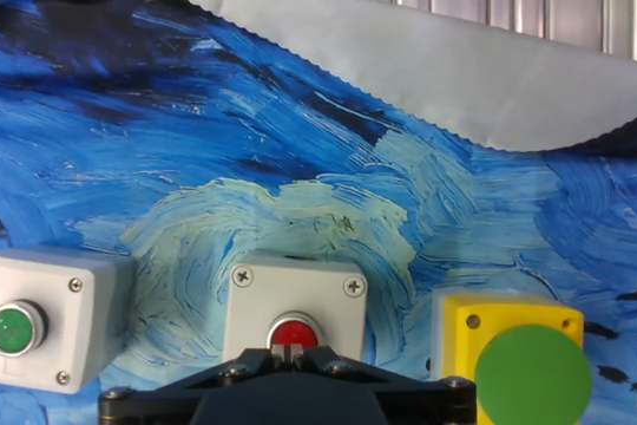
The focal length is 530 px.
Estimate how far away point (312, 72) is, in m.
0.363
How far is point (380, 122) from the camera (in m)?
0.363
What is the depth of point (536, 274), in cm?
36.2
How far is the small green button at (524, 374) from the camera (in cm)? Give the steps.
Real span ≈ 5.9 cm
Edge pixels: (475, 374), (590, 374)
Span in the image = 590 - 475 = 115 px
Distance from the camera = focal length * real span / span in the image = 530 * 5.9 / 115 = 27.2 cm
